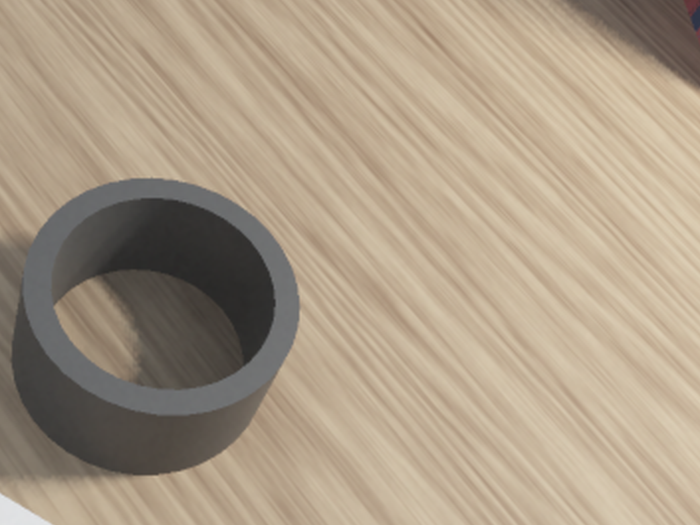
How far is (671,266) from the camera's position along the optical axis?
1.745ft

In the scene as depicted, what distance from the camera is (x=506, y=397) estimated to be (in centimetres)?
46.1

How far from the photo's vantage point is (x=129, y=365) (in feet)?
1.37

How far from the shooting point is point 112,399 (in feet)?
1.16
